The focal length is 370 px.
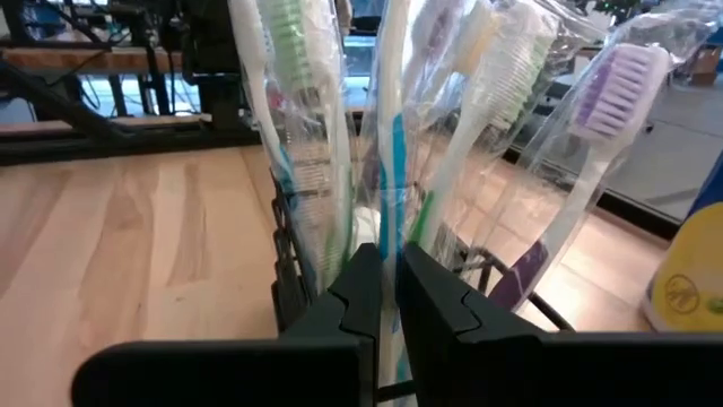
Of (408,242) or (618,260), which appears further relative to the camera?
(618,260)

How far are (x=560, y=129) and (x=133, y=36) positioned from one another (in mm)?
1500

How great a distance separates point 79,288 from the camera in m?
0.251

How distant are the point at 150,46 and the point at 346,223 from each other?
4.663 feet

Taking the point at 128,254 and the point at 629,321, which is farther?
the point at 128,254

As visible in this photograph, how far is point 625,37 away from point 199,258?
290 mm

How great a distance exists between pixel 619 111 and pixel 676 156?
3.996 m

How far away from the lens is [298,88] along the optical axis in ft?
0.369

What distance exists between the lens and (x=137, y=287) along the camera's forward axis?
256 millimetres

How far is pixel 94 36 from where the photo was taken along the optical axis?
1270mm

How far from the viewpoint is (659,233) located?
35.5 centimetres

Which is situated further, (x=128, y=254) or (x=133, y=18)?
(x=133, y=18)

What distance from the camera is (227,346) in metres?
0.035

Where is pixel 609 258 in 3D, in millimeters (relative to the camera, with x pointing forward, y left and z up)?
(318, -219, -51)

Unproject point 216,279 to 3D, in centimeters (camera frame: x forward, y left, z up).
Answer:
(26.7, 10.5, -5.8)

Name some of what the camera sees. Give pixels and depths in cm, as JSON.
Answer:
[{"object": "wrapped toothbrush", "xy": [386, 170], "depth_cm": 10.3}]

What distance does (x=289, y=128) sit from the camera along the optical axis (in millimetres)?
116

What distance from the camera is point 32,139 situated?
1.468 ft
